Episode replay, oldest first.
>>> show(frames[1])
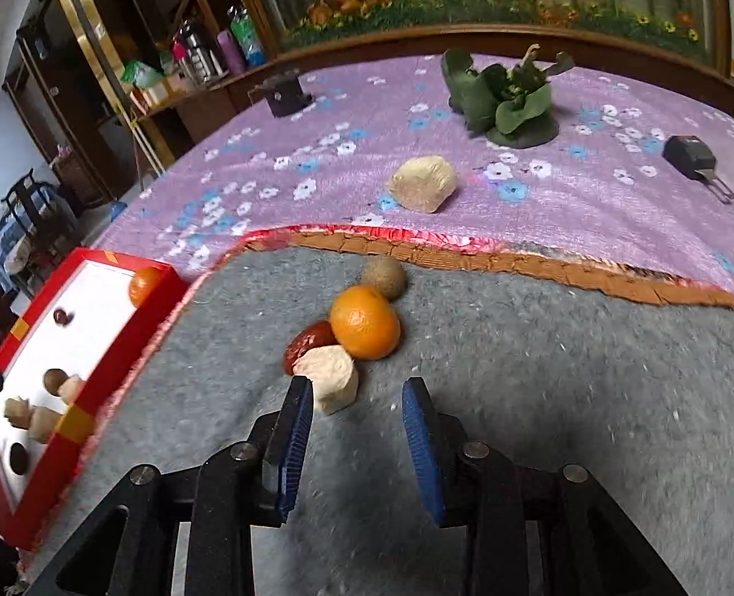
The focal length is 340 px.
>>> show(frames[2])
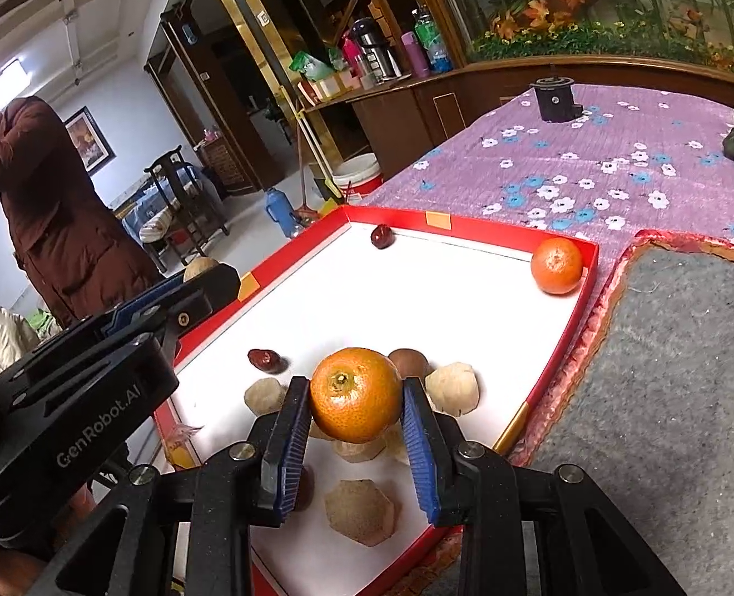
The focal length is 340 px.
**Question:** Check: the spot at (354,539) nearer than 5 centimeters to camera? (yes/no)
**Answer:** No.

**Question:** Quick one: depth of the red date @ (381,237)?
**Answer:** 30.2 centimeters.

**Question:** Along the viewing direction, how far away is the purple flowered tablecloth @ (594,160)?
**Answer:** 29.5 centimeters.

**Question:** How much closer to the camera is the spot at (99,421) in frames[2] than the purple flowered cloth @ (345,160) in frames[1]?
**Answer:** 24.3 centimeters.

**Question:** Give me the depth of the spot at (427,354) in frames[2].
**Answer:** 20.1 centimeters.

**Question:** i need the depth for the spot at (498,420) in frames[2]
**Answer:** 15.1 centimeters.

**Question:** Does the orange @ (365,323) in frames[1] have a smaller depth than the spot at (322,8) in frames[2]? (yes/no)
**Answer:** Yes.

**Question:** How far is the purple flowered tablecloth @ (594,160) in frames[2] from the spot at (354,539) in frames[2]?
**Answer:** 40.2 centimeters.

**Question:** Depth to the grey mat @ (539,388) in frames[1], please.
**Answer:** 13.1 centimeters.

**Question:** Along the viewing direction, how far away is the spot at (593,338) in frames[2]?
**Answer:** 15.8 centimeters.

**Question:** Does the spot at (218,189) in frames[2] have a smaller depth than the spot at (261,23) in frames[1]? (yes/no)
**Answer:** No.

